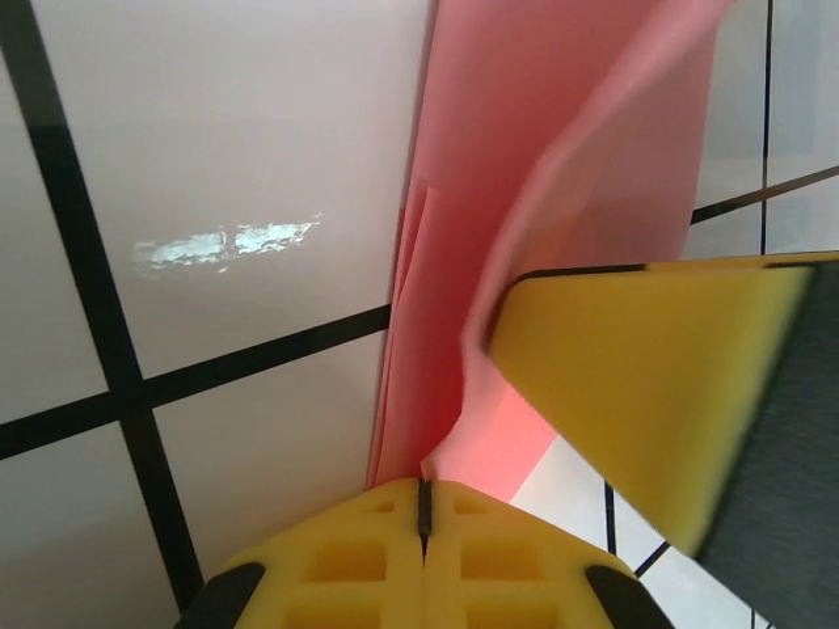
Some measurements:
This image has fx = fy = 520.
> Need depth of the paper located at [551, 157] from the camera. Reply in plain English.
From where the picture was taken, the paper located at [551, 157] is about 10.4cm away.
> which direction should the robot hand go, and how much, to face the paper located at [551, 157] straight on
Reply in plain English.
Depth aside, aligning with the paper located at [551, 157] needs a move of 2.5cm right and 5.5cm up.
